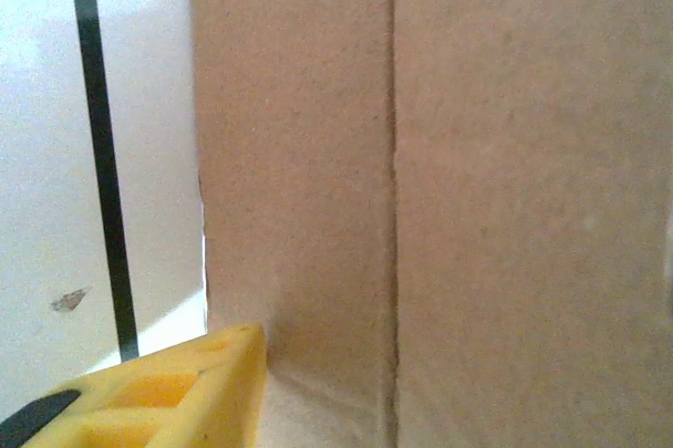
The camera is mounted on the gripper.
Right now, the paper box at x=498, y=195 is 5 cm from the gripper tips.
